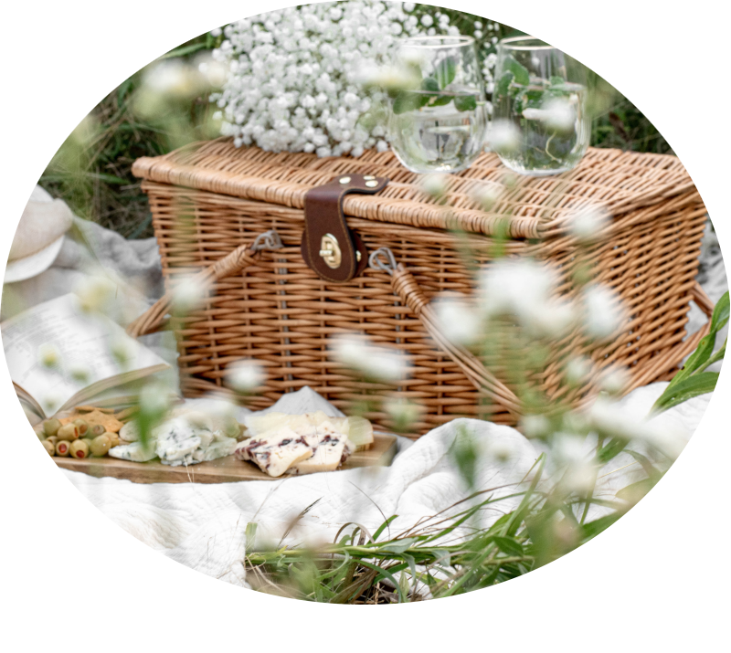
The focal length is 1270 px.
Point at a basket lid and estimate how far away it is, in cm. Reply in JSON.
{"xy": [461, 192], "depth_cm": 103.5}
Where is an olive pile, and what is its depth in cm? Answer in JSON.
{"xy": [76, 438], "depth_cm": 101.9}
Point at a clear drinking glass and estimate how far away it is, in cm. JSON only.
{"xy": [438, 104], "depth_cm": 101.4}
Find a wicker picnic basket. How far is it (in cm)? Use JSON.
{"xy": [425, 261], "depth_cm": 103.4}
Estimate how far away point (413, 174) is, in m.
1.078
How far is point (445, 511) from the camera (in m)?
0.924
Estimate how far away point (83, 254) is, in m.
1.100
